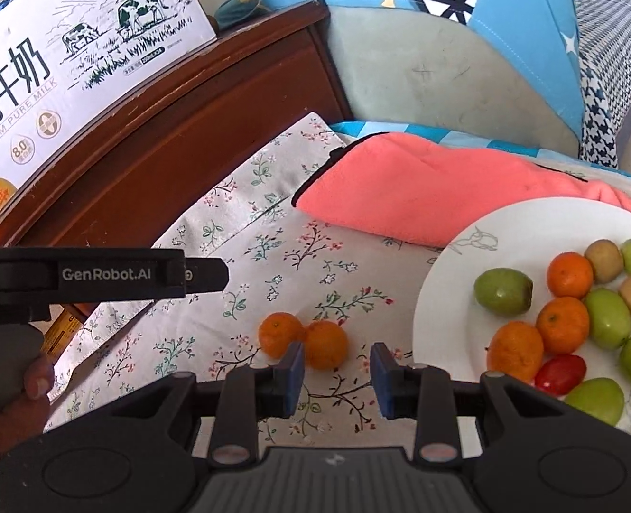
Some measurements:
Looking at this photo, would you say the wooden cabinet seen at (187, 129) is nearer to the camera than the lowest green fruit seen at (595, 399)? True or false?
false
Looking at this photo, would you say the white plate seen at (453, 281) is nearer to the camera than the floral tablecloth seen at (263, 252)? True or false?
true
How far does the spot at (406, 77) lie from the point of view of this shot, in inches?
14.6
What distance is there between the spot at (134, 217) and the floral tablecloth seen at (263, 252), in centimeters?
15.7
